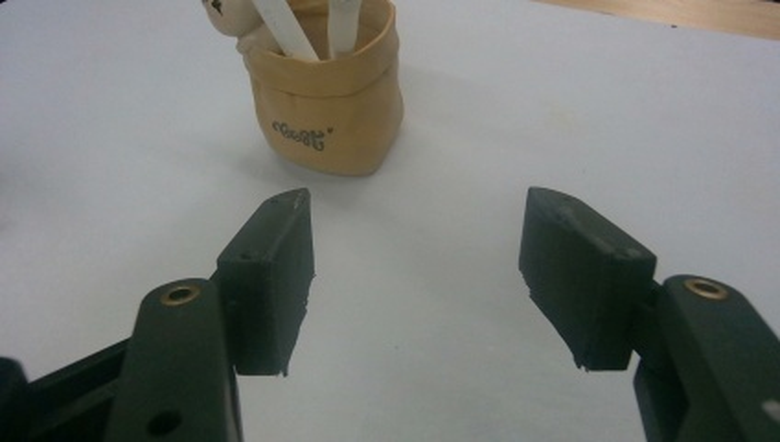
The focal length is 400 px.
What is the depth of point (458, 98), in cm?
27.0
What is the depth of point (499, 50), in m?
0.296
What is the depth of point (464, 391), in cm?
16.3
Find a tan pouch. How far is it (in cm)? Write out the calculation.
Position in the image: (328, 102)
Edge pixels: (252, 87), (398, 87)
Size in pixels = 398 - 252 = 146 px
Physical size ≈ 7.4 cm
Distance from the camera = focal length * physical size / size in pixels = 400 * 7.4 / 146 = 20.3 cm
